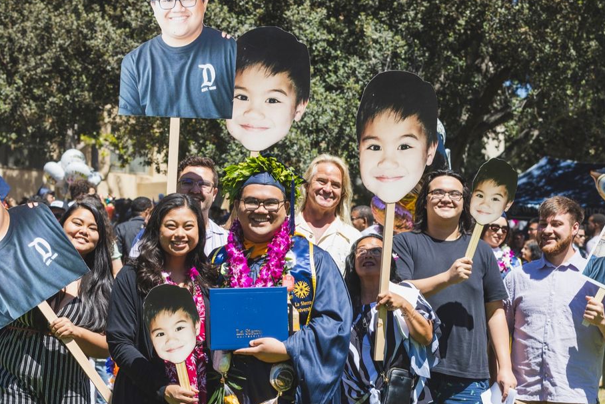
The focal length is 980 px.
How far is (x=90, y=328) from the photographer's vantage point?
4.93 m

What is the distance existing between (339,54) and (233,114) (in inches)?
494

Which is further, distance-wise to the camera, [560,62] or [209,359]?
[560,62]

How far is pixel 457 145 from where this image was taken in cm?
2077

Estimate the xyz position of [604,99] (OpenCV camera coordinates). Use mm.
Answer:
(5274, -1793, 17226)

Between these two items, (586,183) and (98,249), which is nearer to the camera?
(98,249)

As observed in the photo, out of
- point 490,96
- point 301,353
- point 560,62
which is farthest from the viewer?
point 490,96

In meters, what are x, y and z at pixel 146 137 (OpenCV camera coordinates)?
(-3.31, -1.37, 20.78)

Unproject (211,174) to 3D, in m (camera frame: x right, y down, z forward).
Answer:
(-0.61, -0.18, 6.55)

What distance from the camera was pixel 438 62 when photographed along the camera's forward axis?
18.7m

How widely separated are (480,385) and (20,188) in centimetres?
3362

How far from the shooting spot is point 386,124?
5.17m

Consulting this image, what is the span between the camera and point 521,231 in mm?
19522

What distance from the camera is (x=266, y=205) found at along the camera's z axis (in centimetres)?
418

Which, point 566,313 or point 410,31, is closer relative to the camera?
point 566,313

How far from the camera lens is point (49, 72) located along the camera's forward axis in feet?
66.0

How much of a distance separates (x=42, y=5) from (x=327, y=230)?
14.9 m

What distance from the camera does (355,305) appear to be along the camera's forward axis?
5.15m

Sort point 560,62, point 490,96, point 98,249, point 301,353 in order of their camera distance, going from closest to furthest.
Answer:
point 301,353
point 98,249
point 560,62
point 490,96

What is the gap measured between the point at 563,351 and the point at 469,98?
14.9 m

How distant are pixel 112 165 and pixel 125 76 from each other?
34541 mm

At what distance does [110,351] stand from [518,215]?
15.5 metres

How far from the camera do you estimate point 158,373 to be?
4.27 m
